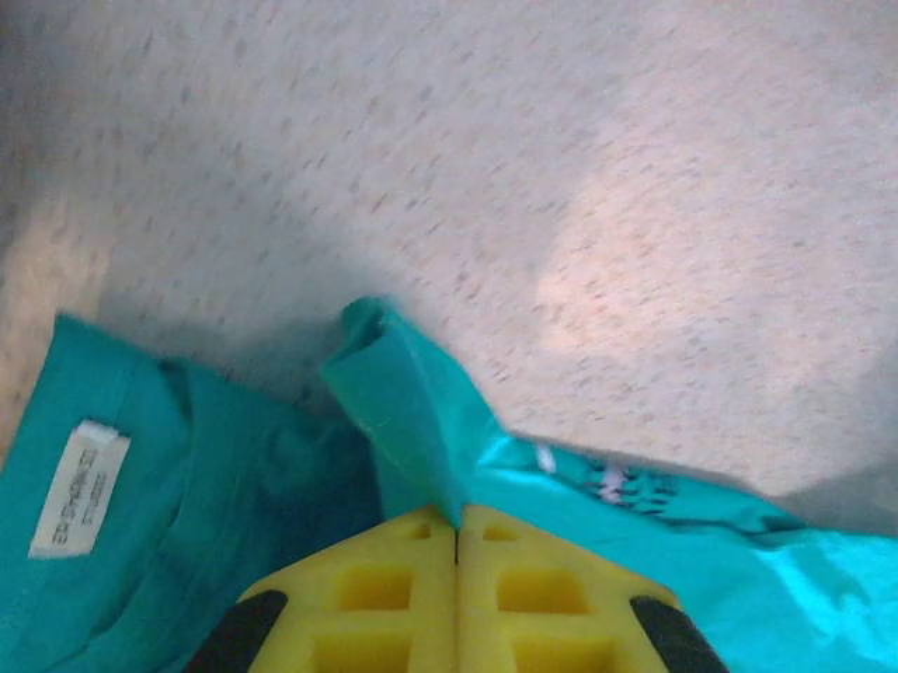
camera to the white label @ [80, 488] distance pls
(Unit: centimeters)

16.6 centimeters.

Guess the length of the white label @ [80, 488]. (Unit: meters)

About 0.042 meters, I think.

